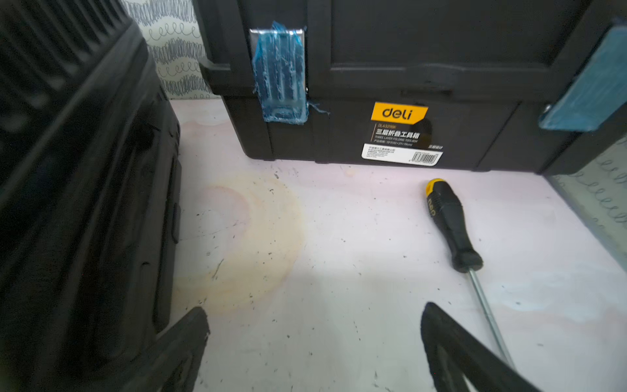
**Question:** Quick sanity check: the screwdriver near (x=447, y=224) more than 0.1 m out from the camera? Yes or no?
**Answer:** Yes

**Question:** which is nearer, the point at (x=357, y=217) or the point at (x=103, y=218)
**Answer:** The point at (x=103, y=218)

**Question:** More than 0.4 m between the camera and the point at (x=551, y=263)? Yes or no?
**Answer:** No

